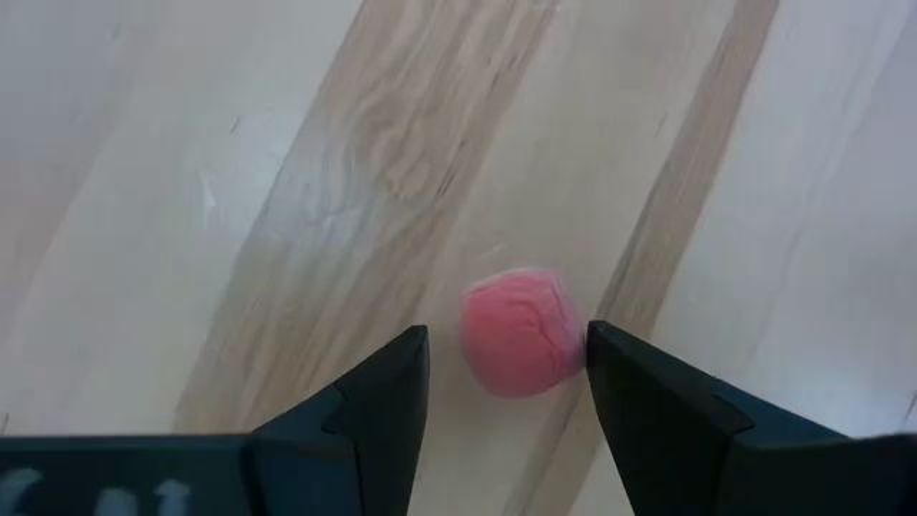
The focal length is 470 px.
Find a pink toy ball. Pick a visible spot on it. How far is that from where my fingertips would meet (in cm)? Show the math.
Where the fingertips would meet: pixel (506, 344), depth ≈ 11.0 cm
Pink toy ball: pixel (522, 334), depth ≈ 11.4 cm
Forward = object depth − fingertip depth = 11.4 − 11.0 = 0.4 cm
Right of the fingertips ≈ 0.4 cm
Down from the fingertips ≈ -0.1 cm
Straight-line distance = √(forward² + right² + down²) = √(0.4² + 0.4² + (-0.1)²) = 0.6 cm
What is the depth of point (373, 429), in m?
0.064
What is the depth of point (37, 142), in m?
0.116
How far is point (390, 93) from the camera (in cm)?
11.9
